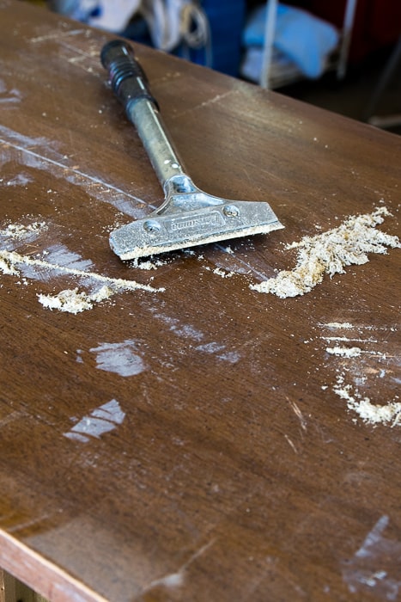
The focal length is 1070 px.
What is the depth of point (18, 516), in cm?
50.8
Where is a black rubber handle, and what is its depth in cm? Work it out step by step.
Position in the image: (125, 73)
Edges: (110, 41), (156, 107)
Span in the image = sqrt((156 - 110)^2 + (107 - 41)^2) = 80 px
Real span: about 6.1 cm
Depth = focal length * real span / span in the image = 1070 * 6.1 / 80 = 81.6 cm
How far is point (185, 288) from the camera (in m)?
0.635
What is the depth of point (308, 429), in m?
0.551
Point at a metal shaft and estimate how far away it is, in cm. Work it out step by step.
Position in the image: (155, 140)
Edges: (137, 100), (173, 177)
Span in the image = sqrt((173 - 137)^2 + (177 - 100)^2) = 85 px
Real span: about 5.9 cm
Depth = focal length * real span / span in the image = 1070 * 5.9 / 85 = 74.3 cm
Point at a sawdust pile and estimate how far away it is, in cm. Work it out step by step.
Position in the image: (75, 299)
Edges: (39, 302), (112, 294)
Span in the image = sqrt((112 - 39)^2 + (302 - 294)^2) = 73 px
Real span: about 4.3 cm
Depth = focal length * real span / span in the image = 1070 * 4.3 / 73 = 63.0 cm
